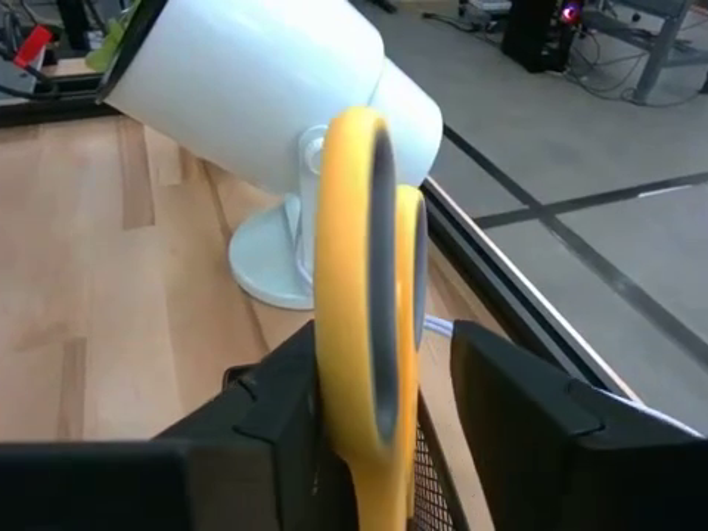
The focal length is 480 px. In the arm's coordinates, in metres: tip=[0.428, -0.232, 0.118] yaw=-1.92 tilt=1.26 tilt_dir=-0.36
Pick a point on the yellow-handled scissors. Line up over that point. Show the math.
Yellow-handled scissors: pixel (370, 211)
Going straight down, the gripper lands at: (400, 342)
Error right in the picture: about -0.008 m
Error up in the picture: about -0.005 m, after correcting for the viewing angle (in raw pixels, the point is above the landing spot)
Picture right, in the arm's axes = (cos(yaw), sin(yaw)) = (cos(-1.92), sin(-1.92)) = (-0.342, -0.940)
Picture up, in the arm's axes = (-sin(yaw), cos(yaw)) = (0.940, -0.342)
Move = error right * picture right + error up * picture up = -0.008 * (-0.342, -0.940) + (-0.005) * (0.940, -0.342) = (-0.002, 0.009) m
Target = tip + move = (0.428, -0.232) + (-0.002, 0.009) = (0.426, -0.223) m
Length of the move = sqrt((-0.002)^2 + 0.009^2) = 0.009 m
Lined up before moving (within 0.02 m)? 0.009 < 0.02, so yes
